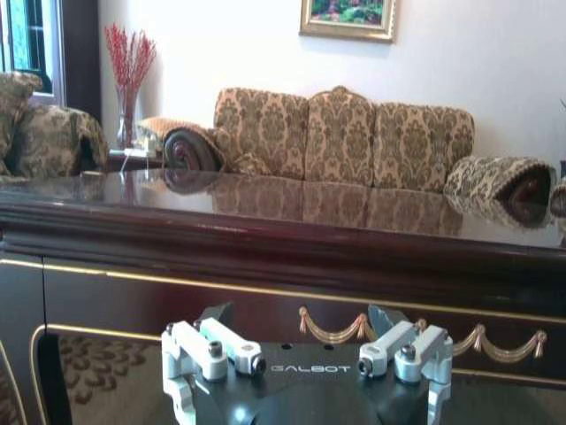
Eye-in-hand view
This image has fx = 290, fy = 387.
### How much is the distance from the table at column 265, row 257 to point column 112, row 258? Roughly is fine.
Best guess: 0.3 meters.

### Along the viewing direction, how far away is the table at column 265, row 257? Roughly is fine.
It's roughly 0.5 meters from the lens.

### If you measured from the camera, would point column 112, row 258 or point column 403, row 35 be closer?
It looks like point column 112, row 258 is nearer.

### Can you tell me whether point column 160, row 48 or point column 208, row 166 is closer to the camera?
Point column 208, row 166 is the nearer one.

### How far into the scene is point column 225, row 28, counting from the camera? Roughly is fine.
Maybe 2.5 meters.

